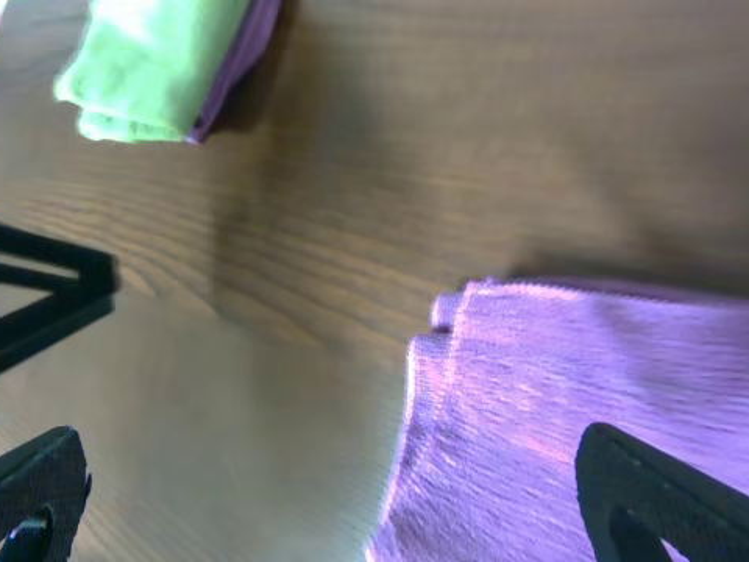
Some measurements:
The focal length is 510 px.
The distance from the fingertips to the purple cloth at (551, 356) is 12.5 cm.
